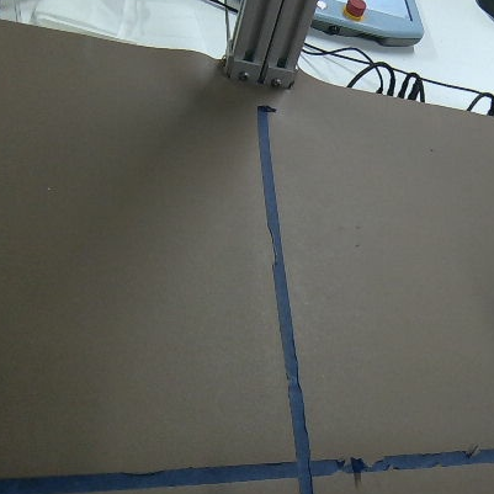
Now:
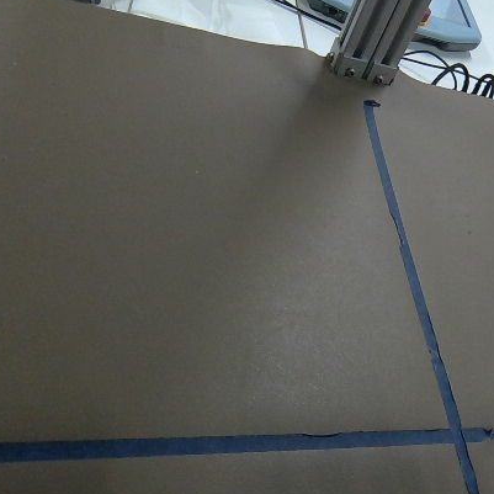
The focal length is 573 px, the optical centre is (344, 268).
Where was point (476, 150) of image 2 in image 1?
[380, 157]
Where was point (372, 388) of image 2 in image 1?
[213, 420]
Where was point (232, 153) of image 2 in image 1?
[94, 167]
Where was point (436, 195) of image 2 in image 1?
[326, 206]
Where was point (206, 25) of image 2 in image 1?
[115, 25]
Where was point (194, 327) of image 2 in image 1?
[15, 359]
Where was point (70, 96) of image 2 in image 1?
out of view
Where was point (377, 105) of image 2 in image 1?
[272, 110]
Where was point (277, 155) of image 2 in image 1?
[147, 169]
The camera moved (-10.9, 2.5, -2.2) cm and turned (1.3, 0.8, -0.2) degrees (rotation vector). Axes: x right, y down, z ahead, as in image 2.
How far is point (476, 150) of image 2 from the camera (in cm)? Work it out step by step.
In image 1: (380, 157)
Lens distortion: small
Without the rotation = (380, 157) rotated by (-1.3, -0.8, 0.2) degrees = (372, 171)
Parallax in x = 372 − 476 = -104 px
Pixels from centre = 372 − 344 = 28 px
Depth = (focal length × move right − pixels from centre × move ahead) / parallax = (573 × (-10.9) − 28 × (-2.2)) / (-104) = (-6245.7 − (-61.6)) / (-104) = -6184.1 / (-104) = 59.5 cm
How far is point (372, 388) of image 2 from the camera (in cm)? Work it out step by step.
In image 1: (213, 420)
Lens distortion: small
Without the rotation = (213, 420) rotated by (-1.3, -0.8, 0.2) degrees = (203, 434)
Parallax in x = 203 − 372 = -169 px
Pixels from centre = 203 − 344 = -141 px
Depth = (focal length × move right − pixels from centre × move ahead) / parallax = (573 × (-10.9) − (-141) × (-2.2)) / (-169) = (-6245.7 − 310.2) / (-169) = -6555.9 / (-169) = 38.8 cm
